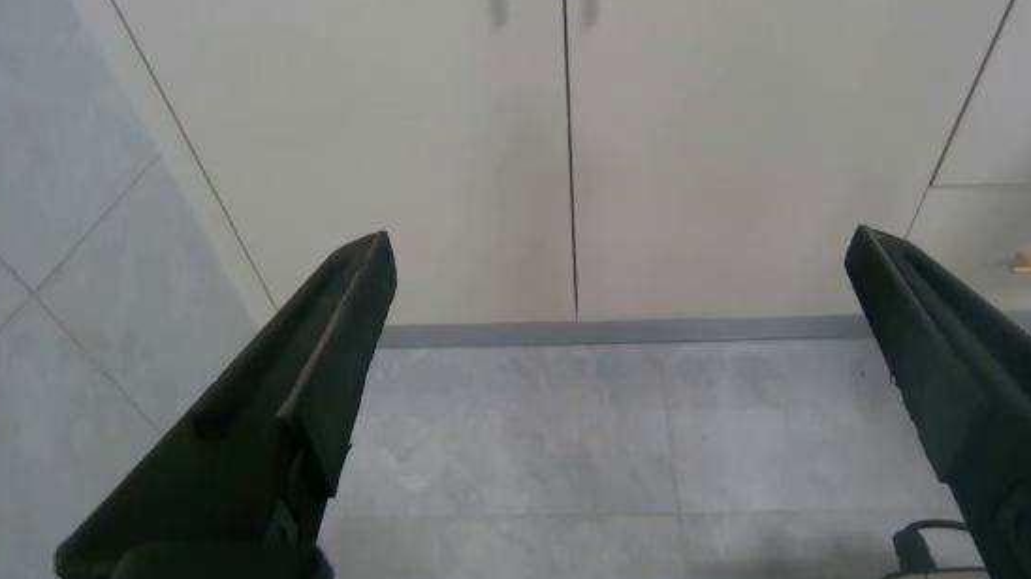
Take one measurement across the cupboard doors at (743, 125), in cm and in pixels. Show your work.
Real size ≈ 41.6 cm
Edge pixels: (574, 125), (951, 125)
Size in the image = 951 − 574 = 377 px
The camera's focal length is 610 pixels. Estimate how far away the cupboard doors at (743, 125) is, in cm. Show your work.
Depth = focal length × real size / size in the image = 610 × 41.6 / 377 = 67.3 cm
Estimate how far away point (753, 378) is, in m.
0.941
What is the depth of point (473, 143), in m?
0.684
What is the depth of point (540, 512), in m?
0.803
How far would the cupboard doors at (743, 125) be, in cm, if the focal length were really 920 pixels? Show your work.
Depth = focal length × real size / size in the image = 920 × 41.6 / 377 = 101.5 cm
